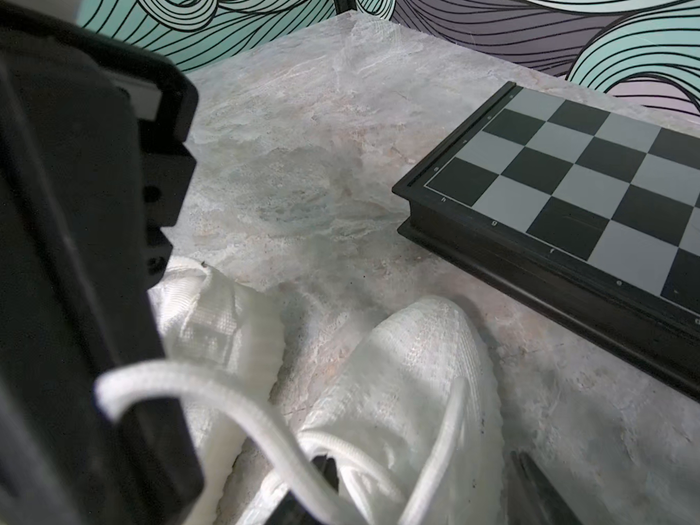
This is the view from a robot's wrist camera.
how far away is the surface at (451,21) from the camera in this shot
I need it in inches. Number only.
19.3
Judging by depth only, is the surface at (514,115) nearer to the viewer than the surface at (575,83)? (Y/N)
Y.
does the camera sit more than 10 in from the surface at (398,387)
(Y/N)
N.
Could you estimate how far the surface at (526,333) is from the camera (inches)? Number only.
7.5
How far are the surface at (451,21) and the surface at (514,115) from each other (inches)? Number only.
12.6
